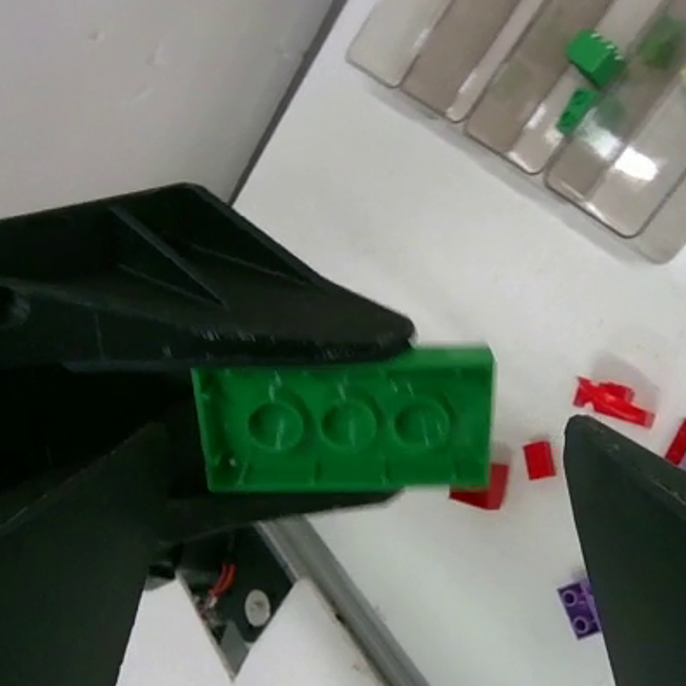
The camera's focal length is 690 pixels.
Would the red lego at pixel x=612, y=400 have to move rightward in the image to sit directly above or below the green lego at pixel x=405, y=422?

No

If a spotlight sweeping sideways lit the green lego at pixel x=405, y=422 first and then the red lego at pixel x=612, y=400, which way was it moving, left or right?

Right

